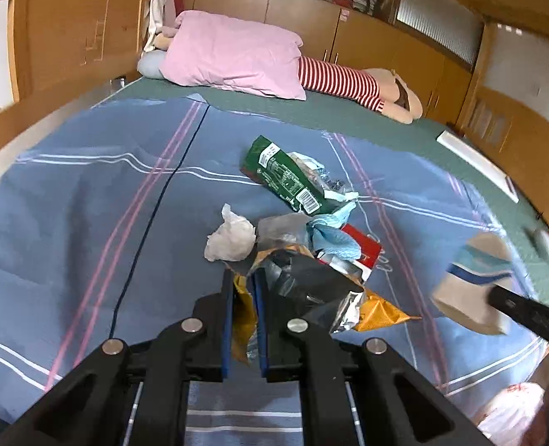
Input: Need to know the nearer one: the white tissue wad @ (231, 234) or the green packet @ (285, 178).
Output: The white tissue wad is nearer.
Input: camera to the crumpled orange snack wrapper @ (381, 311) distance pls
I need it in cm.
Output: Maybe 12.1 centimeters.
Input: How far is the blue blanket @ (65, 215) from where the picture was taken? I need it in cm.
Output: It's roughly 22.7 centimeters from the lens.
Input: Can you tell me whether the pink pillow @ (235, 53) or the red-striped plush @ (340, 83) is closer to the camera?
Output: The pink pillow is closest.
